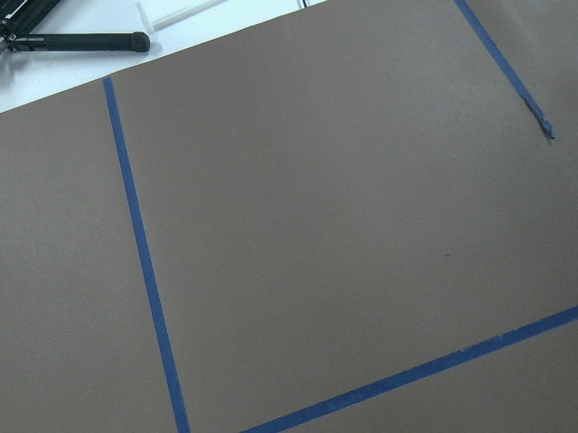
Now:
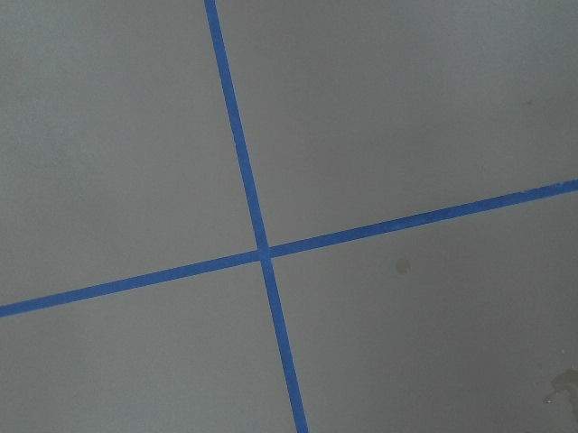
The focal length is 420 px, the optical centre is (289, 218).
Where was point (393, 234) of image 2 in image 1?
[330, 416]
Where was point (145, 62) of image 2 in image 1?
[70, 261]
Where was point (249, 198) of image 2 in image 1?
[172, 392]
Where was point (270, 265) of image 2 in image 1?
out of view
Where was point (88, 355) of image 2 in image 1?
out of view
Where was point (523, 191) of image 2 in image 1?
[462, 350]
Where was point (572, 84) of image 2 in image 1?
[485, 232]
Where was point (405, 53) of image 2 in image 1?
[318, 223]
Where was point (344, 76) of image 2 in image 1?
[261, 251]
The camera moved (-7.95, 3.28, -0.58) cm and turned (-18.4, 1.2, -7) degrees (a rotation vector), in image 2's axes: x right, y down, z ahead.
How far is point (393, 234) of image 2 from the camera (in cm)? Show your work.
In image 1: (330, 416)
Lens distortion: small
Without the rotation = (330, 416) rotated by (18.4, -1.2, 7) degrees = (303, 271)
Parallax in x = 303 - 393 = -90 px
Pixels from centre = 303 - 289 = 14 px
Depth = (focal length · move right - pixels from centre · move ahead) / parallax = (420 · (-7.95) - 14 · (-0.58)) / (-90) = (-3339 - (-8.12)) / (-90) = -3330.88 / (-90) = 37.0 cm
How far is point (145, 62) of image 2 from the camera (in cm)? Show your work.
In image 1: (70, 261)
Lens distortion: small
Without the rotation = (70, 261) rotated by (18.4, -1.2, 7) degrees = (57, 95)
Parallax in x = 57 - 145 = -88 px
Pixels from centre = 57 - 289 = -232 px
Depth = (focal length · move right - pixels from centre · move ahead) / parallax = (420 · (-7.95) - (-232) · (-0.58)) / (-88) = (-3339 - 134.56) / (-88) = -3473.56 / (-88) = 39.5 cm
